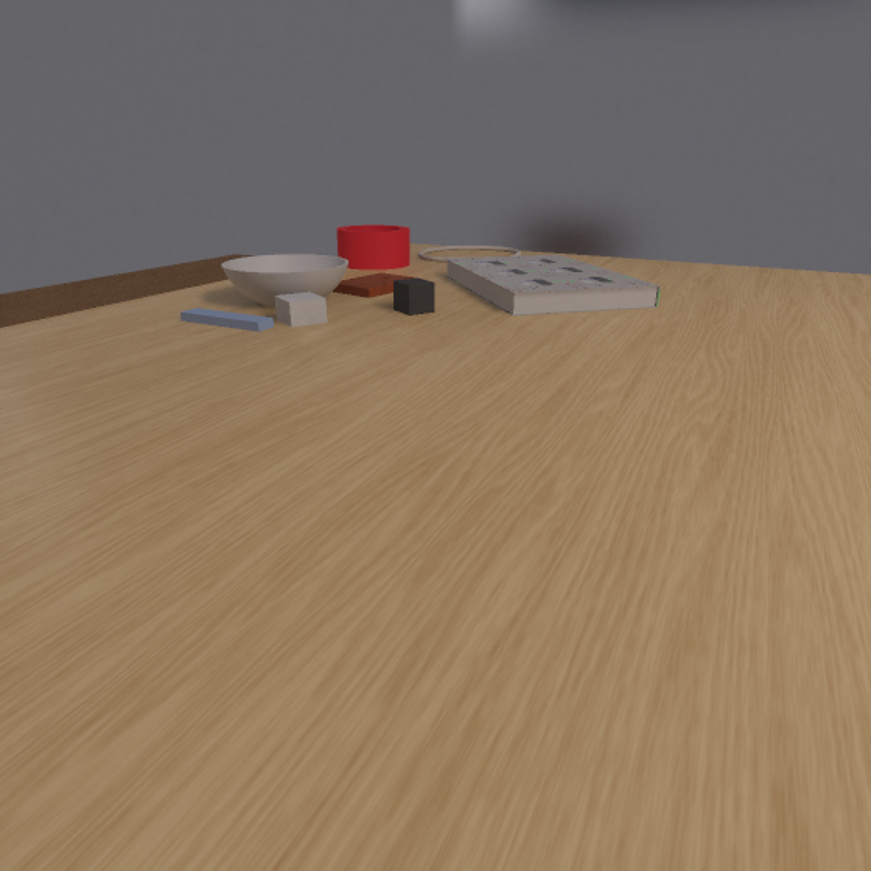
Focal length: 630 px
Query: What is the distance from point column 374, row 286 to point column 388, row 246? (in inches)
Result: 7.2
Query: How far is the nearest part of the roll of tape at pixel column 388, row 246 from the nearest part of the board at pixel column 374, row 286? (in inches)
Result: 3.3
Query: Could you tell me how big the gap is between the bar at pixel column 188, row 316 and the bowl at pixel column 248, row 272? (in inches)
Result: 1.6
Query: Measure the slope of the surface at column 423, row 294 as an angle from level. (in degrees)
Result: 90
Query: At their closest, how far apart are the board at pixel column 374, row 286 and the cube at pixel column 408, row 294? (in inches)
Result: 2.5
